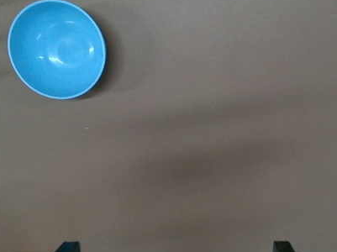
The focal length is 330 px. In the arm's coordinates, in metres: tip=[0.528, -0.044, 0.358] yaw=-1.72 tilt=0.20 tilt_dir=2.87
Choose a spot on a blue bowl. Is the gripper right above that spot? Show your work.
Blue bowl: at (58, 49)
Spot straight below the gripper: (196, 100)
Error right in the image: about -0.206 m
Error up in the image: about 0.085 m
Image right, in the arm's axes = (cos(yaw), sin(yaw)) = (cos(-1.72), sin(-1.72)) = (-0.149, -0.989)
Image up, in the arm's axes = (-sin(yaw), cos(yaw)) = (0.989, -0.149)
Move = error right * image right + error up * image up = -0.206 * (-0.149, -0.989) + 0.085 * (0.989, -0.149) = (0.115, 0.191) m
Target = tip + move = (0.528, -0.044) + (0.115, 0.191) = (0.643, 0.147) m
Length of the move = sqrt(0.115^2 + 0.191^2) = 0.223 m
Lined up (within 0.02 m)? 0.223 >= 0.02, so no
